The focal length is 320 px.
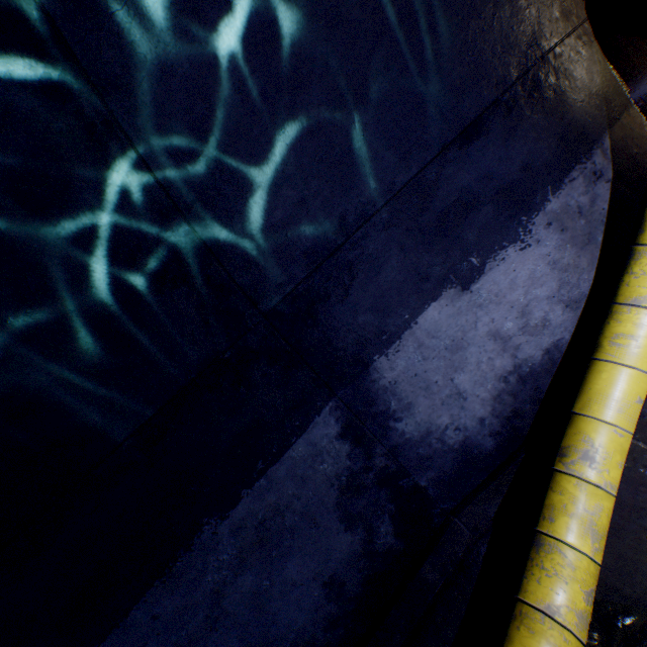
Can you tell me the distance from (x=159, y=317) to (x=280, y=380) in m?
1.07

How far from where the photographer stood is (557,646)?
1927 millimetres

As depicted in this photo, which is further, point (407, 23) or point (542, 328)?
point (542, 328)

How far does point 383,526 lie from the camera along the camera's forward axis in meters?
2.87

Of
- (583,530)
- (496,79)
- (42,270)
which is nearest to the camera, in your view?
(42,270)

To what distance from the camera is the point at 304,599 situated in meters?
2.63

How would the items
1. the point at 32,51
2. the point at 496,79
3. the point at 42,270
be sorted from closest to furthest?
the point at 32,51 → the point at 42,270 → the point at 496,79

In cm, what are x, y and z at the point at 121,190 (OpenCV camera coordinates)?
(-123, -81, 197)

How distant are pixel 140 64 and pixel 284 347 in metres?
2.02

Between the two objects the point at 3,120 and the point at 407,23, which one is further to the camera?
the point at 407,23

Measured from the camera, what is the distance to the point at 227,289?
258cm

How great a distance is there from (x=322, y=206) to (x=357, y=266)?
0.57 m

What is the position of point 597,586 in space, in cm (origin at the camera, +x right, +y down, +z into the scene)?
(194, 187, 229)

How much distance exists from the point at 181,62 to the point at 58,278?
4.72 feet

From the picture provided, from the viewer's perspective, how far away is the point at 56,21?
143 cm

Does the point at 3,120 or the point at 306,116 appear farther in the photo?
the point at 306,116

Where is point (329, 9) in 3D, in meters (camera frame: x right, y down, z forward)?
(0.04, -1.98, 2.04)

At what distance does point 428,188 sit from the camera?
9.09ft

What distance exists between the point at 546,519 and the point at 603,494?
1.38ft

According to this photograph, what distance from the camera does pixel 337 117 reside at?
2408 mm

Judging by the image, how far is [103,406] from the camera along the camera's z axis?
2.29 m

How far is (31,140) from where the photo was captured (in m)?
1.60

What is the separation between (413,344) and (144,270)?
224 centimetres
